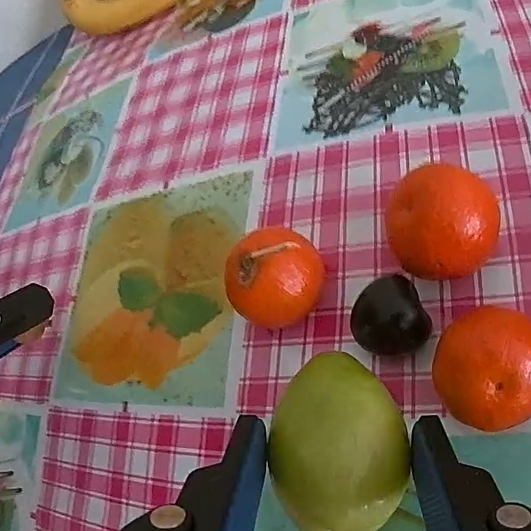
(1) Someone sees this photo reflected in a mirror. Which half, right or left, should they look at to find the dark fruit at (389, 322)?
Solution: left
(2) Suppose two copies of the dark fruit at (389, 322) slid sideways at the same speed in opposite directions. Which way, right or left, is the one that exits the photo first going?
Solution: right
